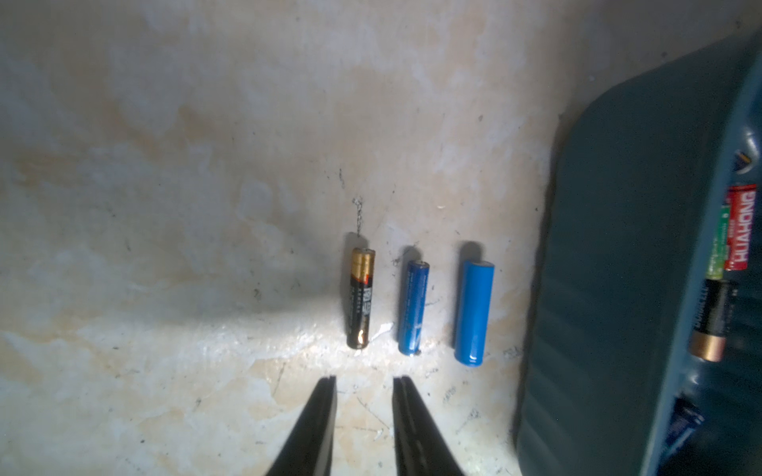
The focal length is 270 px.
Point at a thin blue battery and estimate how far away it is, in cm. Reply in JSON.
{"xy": [414, 307], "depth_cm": 12.3}
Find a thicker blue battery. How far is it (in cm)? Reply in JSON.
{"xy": [474, 311], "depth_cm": 12.7}
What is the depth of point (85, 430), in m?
0.112
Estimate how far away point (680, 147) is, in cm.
8.1
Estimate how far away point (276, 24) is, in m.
0.102
